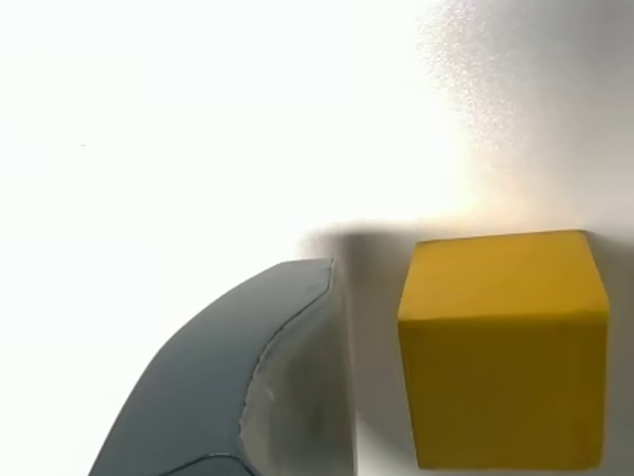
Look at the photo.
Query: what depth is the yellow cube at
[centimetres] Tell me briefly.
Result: Close to 11.3 centimeters.
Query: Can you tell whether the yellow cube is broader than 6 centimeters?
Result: No.
